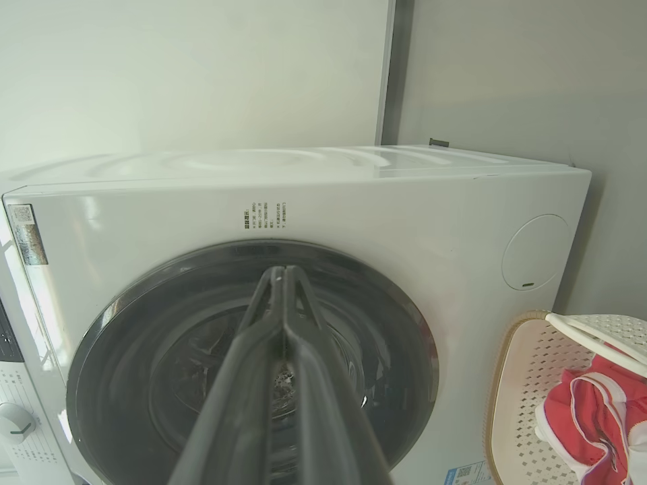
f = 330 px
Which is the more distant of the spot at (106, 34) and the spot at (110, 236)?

The spot at (106, 34)

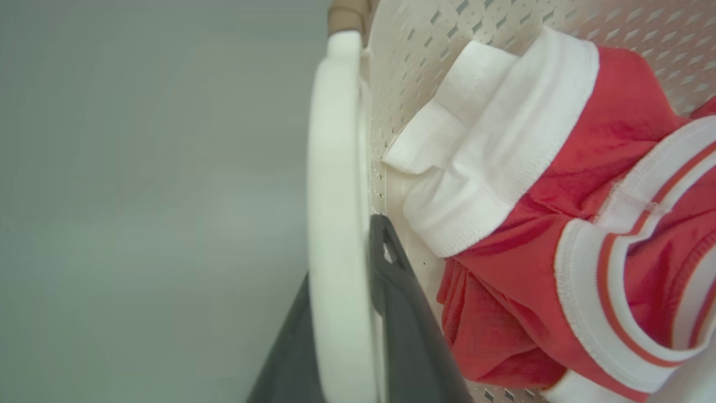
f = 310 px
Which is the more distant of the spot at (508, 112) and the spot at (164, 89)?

The spot at (164, 89)

